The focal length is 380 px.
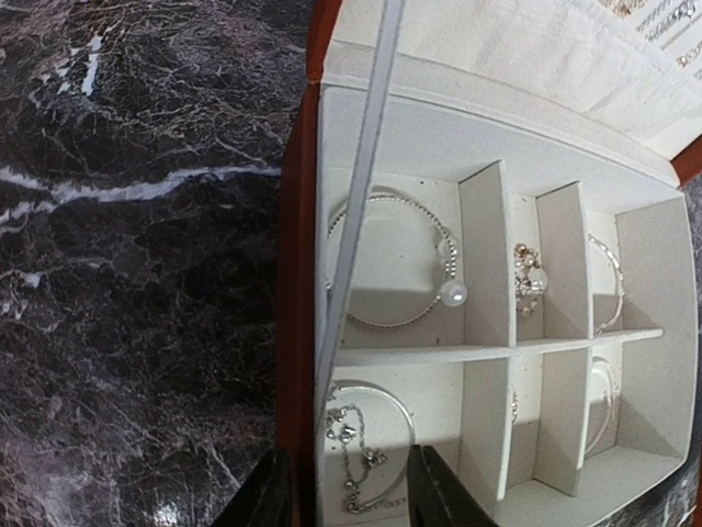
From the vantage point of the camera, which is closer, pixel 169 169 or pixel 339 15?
pixel 339 15

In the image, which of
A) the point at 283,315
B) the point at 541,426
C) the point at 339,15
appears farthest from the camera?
the point at 541,426

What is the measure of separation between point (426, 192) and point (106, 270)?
14.5cm

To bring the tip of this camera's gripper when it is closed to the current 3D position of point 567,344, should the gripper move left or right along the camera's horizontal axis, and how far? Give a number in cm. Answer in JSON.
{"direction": "right", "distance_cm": 9.9}

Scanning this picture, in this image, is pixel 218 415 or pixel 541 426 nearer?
pixel 218 415

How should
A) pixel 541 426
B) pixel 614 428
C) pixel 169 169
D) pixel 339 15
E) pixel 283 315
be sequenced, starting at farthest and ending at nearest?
pixel 614 428 > pixel 541 426 > pixel 169 169 > pixel 283 315 > pixel 339 15

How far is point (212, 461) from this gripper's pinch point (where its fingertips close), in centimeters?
7.6

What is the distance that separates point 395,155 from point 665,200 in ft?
0.597

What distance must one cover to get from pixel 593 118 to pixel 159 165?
19.6cm

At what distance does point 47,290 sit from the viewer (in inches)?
4.93

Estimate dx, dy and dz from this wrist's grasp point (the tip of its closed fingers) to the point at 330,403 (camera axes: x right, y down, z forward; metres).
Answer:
(-0.007, 0.003, 0.056)

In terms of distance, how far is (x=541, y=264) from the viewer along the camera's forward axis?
18.5 cm

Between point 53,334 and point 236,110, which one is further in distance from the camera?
point 236,110

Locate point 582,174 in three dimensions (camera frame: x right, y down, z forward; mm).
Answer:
(118, -44, 154)

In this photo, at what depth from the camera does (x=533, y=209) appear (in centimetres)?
18.9

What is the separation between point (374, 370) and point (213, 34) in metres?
0.180

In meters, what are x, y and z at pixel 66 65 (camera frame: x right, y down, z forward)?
(-0.139, -0.100, 0.136)

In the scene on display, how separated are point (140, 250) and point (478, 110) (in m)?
0.141

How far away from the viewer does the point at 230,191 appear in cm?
15.2

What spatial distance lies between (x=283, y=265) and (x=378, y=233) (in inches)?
1.98

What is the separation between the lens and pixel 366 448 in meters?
0.152

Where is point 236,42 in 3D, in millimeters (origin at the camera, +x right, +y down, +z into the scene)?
(-53, -111, 162)

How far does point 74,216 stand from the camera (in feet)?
0.433

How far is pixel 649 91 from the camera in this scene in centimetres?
11.8

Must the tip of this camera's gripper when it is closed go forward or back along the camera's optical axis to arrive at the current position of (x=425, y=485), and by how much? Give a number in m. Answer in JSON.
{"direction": "back", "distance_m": 0.021}

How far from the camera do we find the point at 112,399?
0.128 metres

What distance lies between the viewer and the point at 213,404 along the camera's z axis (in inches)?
5.48
